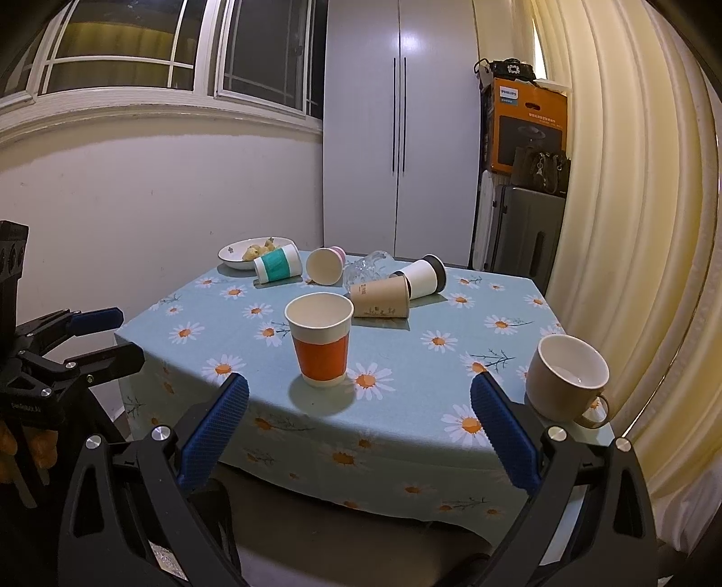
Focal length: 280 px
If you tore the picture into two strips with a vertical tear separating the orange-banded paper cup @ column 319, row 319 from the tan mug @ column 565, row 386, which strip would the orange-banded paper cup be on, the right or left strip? Left
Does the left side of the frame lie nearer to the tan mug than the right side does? No
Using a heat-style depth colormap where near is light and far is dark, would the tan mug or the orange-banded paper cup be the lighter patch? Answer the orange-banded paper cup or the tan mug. The tan mug
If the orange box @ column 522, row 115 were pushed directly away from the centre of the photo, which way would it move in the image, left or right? Right
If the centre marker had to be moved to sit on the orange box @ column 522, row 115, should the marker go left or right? Right
